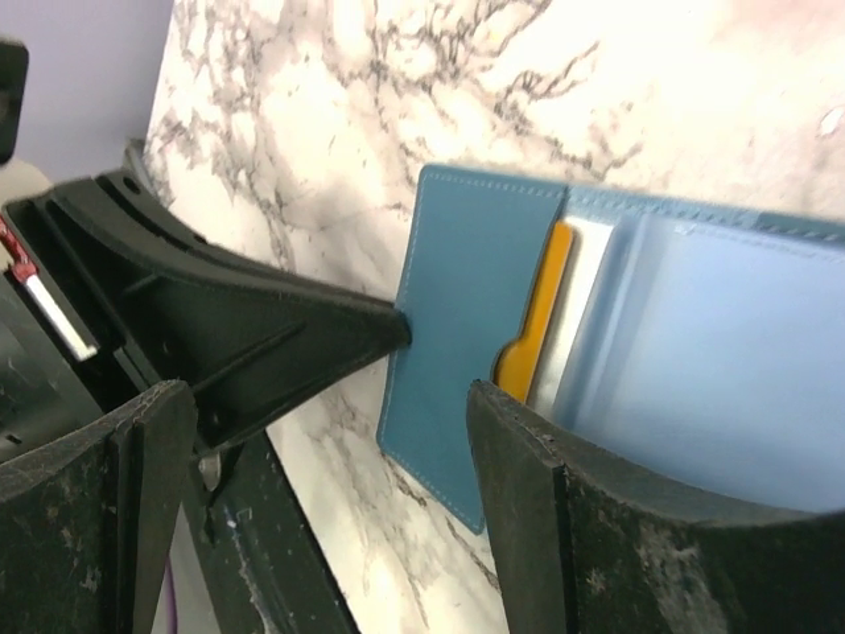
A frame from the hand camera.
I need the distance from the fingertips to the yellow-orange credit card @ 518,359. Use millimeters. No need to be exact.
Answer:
56 mm
